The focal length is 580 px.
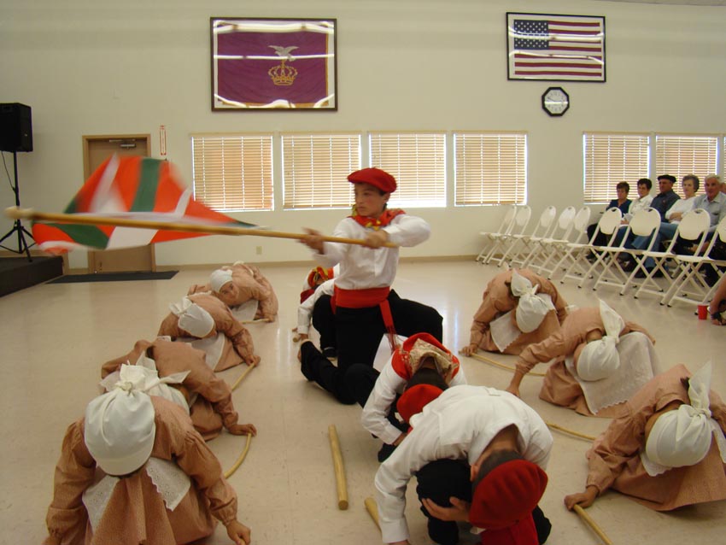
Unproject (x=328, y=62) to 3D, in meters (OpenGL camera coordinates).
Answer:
(-0.55, 3.35, -9.23)

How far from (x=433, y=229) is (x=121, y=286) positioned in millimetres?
4970

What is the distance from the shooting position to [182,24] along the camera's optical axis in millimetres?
8945

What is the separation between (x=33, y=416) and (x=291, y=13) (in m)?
7.87

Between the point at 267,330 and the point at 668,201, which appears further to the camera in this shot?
the point at 668,201

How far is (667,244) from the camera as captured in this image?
7613 mm

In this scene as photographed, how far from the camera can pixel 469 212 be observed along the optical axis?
9.90m

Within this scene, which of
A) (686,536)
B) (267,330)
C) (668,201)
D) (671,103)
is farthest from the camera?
(671,103)

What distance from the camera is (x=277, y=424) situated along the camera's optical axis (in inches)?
113

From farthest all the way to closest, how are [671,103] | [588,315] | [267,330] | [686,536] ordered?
[671,103], [267,330], [588,315], [686,536]

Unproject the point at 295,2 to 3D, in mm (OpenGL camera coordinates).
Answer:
(-1063, 4287, -9148)

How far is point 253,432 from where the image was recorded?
8.89 feet

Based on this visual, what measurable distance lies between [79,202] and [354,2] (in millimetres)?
8335

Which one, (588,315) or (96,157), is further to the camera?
(96,157)

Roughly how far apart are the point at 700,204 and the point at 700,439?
6.56 metres

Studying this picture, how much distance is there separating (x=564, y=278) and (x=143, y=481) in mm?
6652

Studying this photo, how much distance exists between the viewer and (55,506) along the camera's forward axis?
1687 mm

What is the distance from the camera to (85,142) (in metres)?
8.91

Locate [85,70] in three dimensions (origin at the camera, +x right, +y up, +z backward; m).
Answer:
(-4.26, 3.10, -8.86)

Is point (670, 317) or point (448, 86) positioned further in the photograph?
point (448, 86)

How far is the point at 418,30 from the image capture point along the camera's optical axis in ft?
31.0

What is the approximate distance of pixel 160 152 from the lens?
9039 millimetres

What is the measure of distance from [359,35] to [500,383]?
24.5 ft
